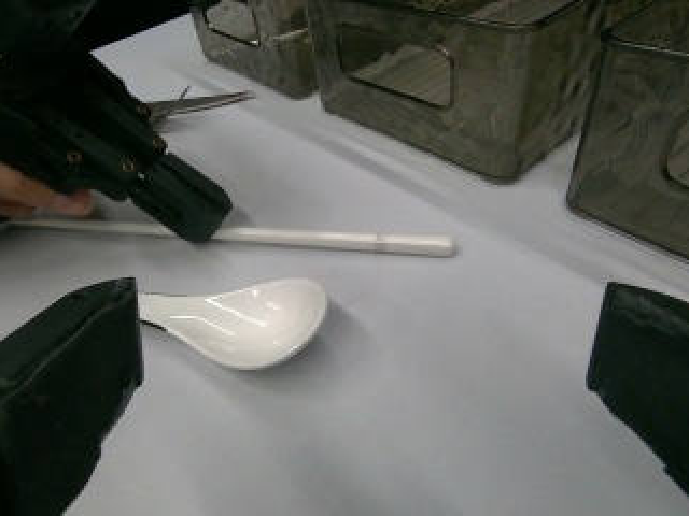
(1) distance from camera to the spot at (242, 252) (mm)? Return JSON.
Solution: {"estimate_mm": 230}
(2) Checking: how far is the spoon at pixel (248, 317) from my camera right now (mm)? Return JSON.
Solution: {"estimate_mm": 183}
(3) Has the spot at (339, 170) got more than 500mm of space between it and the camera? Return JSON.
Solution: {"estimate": false}
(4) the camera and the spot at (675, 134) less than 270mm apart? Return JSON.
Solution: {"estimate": true}
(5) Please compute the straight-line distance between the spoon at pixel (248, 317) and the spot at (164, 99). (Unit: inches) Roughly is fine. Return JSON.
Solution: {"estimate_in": 11}
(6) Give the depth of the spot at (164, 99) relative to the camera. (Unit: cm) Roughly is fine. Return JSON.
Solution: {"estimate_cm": 37}
